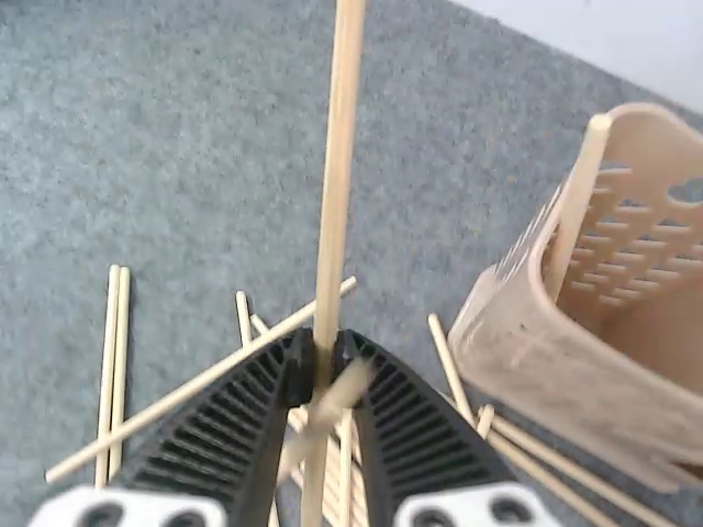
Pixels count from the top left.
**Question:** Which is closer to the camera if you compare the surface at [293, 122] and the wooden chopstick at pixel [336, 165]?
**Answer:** The wooden chopstick at pixel [336, 165]

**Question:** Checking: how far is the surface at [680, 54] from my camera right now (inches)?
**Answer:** About 11.6 inches

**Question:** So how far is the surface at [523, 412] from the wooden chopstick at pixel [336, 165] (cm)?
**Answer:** About 21.2 centimeters

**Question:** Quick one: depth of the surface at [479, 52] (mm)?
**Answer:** About 343 millimeters

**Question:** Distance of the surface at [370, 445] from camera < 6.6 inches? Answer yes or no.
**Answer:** Yes

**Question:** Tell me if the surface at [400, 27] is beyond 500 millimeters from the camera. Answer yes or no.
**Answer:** No

